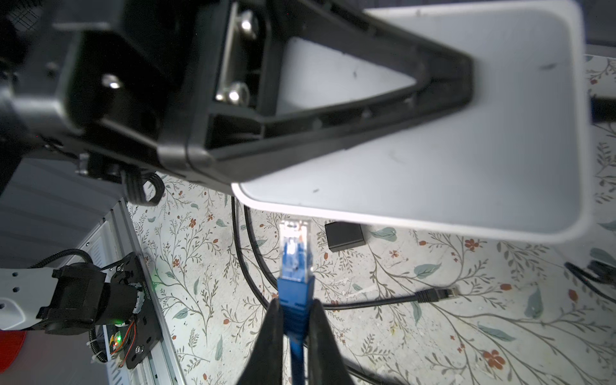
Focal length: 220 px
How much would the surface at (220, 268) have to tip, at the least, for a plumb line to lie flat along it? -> Approx. 90 degrees
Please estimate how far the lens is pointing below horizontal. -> Approx. 57 degrees
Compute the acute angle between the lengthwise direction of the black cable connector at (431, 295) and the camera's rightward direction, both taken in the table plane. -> Approx. 5 degrees
